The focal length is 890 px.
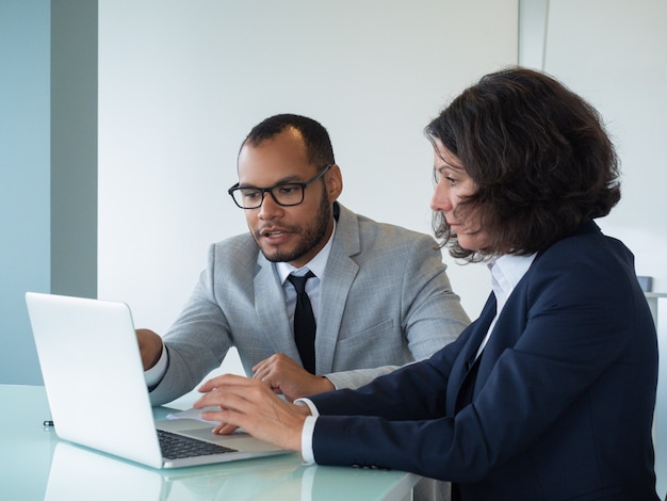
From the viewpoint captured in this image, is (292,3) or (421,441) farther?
(292,3)

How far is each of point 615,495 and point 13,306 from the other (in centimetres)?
248

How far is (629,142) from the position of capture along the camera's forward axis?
4.02m

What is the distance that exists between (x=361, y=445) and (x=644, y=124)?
10.1 ft

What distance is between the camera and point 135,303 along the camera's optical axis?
5.10 meters

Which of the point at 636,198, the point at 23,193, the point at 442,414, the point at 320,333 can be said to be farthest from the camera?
the point at 636,198

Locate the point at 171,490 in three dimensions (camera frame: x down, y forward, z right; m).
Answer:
(0.35, 1.30, -0.24)

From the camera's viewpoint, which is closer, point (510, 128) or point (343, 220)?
point (510, 128)

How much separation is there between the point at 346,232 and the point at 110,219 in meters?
2.95

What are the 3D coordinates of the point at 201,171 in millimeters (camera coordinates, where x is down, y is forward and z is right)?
(-444, 4957, -736)

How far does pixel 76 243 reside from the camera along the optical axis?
3.41 meters

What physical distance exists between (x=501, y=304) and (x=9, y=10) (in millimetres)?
2402

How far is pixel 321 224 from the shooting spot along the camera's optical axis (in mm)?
2439

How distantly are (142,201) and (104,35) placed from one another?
0.98m

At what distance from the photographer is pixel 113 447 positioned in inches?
58.3

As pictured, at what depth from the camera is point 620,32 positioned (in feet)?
13.2

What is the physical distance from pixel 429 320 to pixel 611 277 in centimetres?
92

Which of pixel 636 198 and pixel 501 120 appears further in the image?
pixel 636 198

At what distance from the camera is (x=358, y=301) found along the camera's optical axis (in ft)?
7.86

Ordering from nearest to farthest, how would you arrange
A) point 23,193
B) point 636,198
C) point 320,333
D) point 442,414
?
point 442,414 → point 320,333 → point 23,193 → point 636,198

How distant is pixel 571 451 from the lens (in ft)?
4.73

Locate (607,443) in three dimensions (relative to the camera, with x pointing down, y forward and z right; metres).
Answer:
(0.31, 1.44, 0.45)

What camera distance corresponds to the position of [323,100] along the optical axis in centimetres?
464
